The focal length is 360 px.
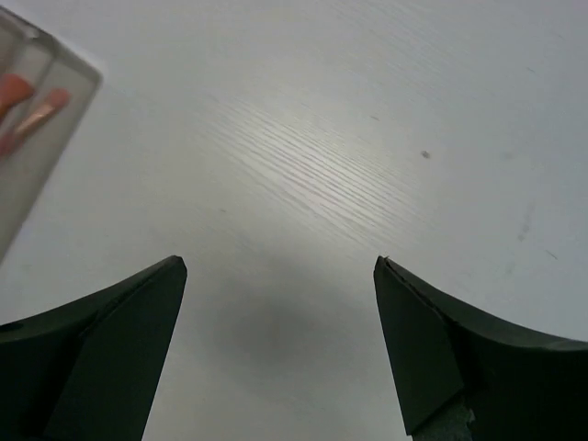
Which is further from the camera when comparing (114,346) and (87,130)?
(87,130)

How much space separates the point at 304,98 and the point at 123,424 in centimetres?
28.3

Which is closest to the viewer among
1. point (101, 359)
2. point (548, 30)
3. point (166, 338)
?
point (101, 359)

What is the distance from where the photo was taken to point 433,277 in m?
0.320

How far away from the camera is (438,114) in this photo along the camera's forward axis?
31.8 centimetres

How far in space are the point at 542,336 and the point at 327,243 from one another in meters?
0.248

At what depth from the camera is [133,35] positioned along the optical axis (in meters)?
0.319

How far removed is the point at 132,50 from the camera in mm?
320

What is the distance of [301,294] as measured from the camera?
0.321 meters

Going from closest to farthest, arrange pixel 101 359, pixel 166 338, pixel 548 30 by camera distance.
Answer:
pixel 101 359 < pixel 166 338 < pixel 548 30

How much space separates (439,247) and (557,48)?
0.205 metres

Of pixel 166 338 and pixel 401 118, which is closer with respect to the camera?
pixel 166 338

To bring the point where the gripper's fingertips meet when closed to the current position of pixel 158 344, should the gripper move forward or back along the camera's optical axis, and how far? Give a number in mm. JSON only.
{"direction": "back", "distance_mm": 28}

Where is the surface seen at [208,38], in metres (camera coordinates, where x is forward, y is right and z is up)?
(0.319, -0.077, 0.168)

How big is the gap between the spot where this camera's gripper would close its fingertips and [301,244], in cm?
17.2

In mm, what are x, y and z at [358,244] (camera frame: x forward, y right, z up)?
(320, 57, -17)

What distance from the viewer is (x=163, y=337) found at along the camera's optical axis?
0.416ft

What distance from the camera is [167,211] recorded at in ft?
1.055

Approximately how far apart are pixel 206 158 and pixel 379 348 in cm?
23.0

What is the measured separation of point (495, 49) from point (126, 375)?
1.218ft

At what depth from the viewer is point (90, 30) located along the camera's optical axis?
0.320m

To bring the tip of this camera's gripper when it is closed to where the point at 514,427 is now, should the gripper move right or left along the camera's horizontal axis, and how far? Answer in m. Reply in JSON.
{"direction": "right", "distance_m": 0.045}

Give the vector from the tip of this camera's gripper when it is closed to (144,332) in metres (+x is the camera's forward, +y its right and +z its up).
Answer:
(-0.039, -0.040, -0.016)

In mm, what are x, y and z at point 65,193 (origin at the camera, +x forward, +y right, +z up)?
(322, -207, 30)

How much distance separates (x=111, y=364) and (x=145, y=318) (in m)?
0.021

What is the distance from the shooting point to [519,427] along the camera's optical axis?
0.061m
